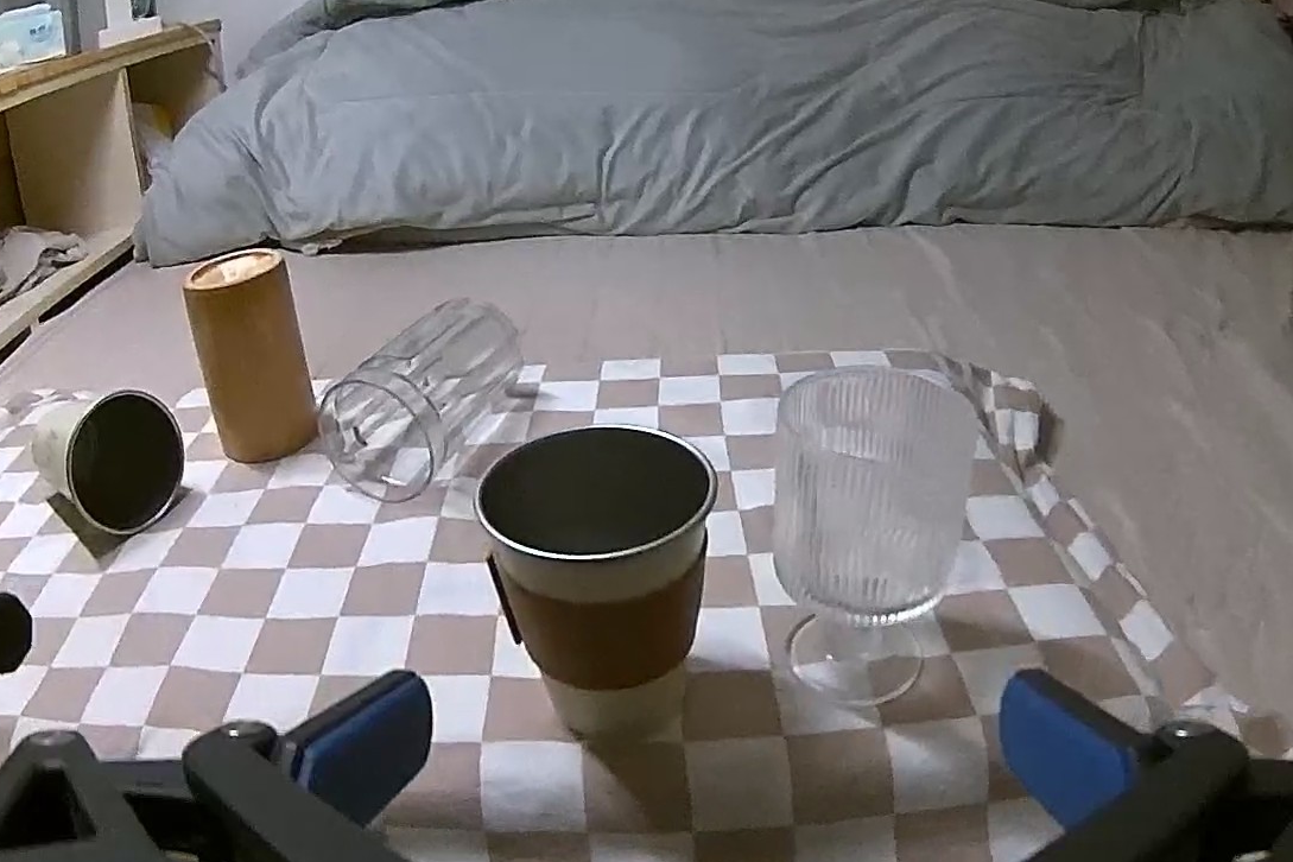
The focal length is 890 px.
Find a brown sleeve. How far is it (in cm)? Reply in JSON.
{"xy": [608, 640], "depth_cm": 29.7}
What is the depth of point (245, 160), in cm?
100.9
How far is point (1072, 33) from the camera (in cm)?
126.1
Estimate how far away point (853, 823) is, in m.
0.322
